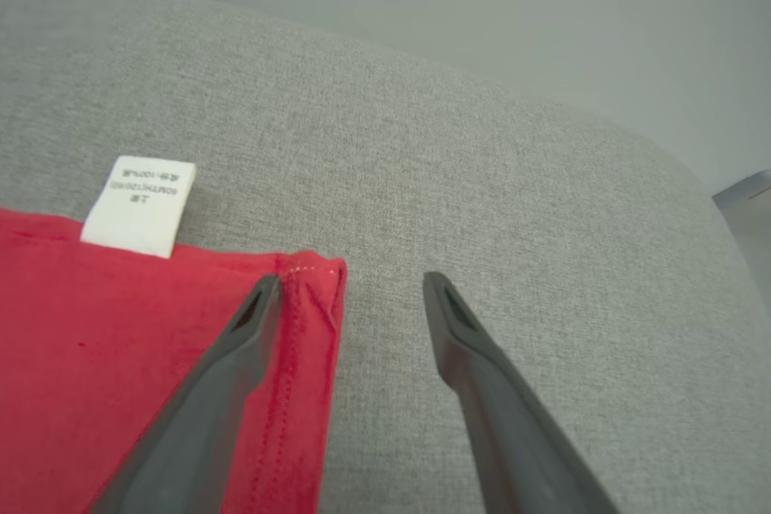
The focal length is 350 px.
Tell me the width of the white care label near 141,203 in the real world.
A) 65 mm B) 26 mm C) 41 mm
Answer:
B
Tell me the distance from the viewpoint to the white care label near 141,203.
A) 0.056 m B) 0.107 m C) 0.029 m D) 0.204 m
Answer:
B
